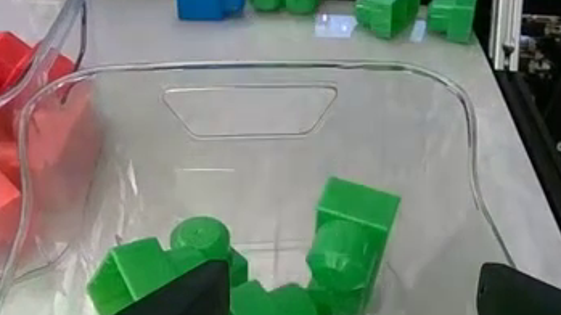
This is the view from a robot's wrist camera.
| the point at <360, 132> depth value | 36.5 centimetres |
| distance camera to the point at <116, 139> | 34.9 centimetres |
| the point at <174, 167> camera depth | 33.1 centimetres |
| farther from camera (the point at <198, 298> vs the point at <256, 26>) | the point at <256, 26> |
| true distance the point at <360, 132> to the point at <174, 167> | 13.0 centimetres |
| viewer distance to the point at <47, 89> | 20.1 centimetres |
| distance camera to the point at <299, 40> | 45.4 centimetres |
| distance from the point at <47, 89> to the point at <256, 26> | 29.2 centimetres |
